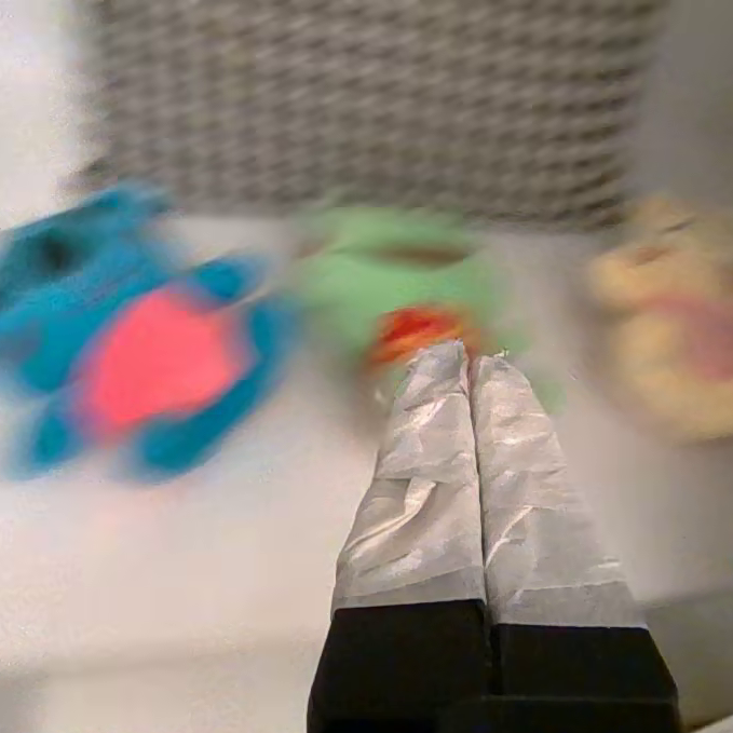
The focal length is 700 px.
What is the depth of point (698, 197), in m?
0.627
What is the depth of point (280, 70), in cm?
46.4
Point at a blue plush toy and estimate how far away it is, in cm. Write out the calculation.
Position in the image: (118, 327)
Edge pixels: (54, 216), (199, 461)
Apparent size = sqrt((199 - 54)^2 + (461 - 216)^2) = 285 px
Real size: about 15.8 cm
Depth = focal length * real size / apparent size = 700 * 15.8 / 285 = 38.8 cm
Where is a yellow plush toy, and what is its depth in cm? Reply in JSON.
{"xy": [698, 365], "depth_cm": 42.1}
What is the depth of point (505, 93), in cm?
48.6
